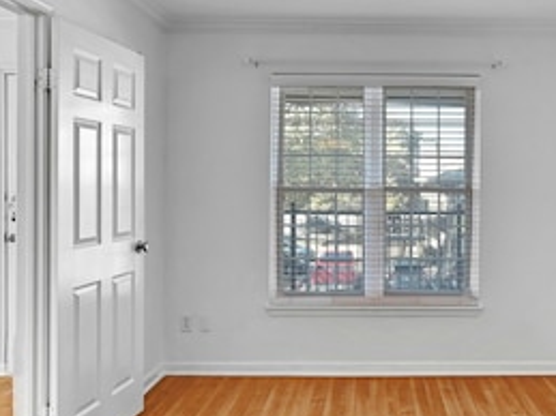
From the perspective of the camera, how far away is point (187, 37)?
173 inches

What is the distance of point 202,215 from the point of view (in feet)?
14.6

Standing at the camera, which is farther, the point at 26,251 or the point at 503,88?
the point at 503,88

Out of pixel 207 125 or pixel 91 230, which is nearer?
pixel 91 230

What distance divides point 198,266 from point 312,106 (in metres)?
1.45

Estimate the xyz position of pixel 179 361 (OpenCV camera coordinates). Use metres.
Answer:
(-0.67, 1.11, 4.48)

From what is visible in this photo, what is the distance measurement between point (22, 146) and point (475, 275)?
3004mm

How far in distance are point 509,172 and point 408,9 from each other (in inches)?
54.9

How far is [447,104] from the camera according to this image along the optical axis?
4.16 m

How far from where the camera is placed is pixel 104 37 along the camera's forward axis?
337 centimetres

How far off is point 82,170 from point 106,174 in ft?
0.72

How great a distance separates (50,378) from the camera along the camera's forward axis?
2.99m

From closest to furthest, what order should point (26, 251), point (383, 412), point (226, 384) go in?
point (26, 251) → point (383, 412) → point (226, 384)

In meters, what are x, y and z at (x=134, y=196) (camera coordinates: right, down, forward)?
(-0.83, -0.08, 3.70)

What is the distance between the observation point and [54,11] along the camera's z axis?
299 cm

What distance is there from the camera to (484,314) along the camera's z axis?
13.6 ft

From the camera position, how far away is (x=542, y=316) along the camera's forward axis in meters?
4.09

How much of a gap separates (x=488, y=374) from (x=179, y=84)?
311 cm

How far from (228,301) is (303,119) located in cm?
145

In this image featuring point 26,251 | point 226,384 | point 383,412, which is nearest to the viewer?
point 26,251

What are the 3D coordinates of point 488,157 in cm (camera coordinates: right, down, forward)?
(157, -38, 411)

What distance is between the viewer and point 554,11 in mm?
3695

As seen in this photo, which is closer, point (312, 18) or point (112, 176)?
point (112, 176)
